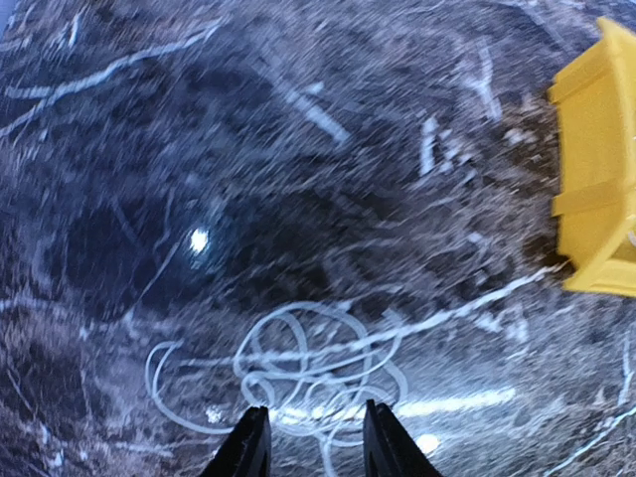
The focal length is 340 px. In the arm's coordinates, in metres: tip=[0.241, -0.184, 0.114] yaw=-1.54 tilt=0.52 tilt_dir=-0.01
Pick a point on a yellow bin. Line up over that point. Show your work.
Yellow bin: at (599, 260)
Going straight down, the gripper lands at: (312, 349)
Error right in the picture ≈ 0.165 m
Error up in the picture ≈ 0.044 m
Picture right, in the arm's axes = (cos(yaw), sin(yaw)) = (cos(-1.54), sin(-1.54)) = (0.031, -1.000)
Picture up, in the arm's axes = (-sin(yaw), cos(yaw)) = (1.000, 0.031)
Move = error right · picture right + error up · picture up = 0.165 · (0.031, -1.000) + 0.044 · (1.000, 0.031) = (0.049, -0.164) m
Goal = tip + move = (0.241, -0.184) + (0.049, -0.164) = (0.290, -0.348) m
Distance to move = √(0.049² + (-0.164)²) = 0.171 m
Lined up already (within 0.02 m)? 0.171 ≥ 0.02, so no
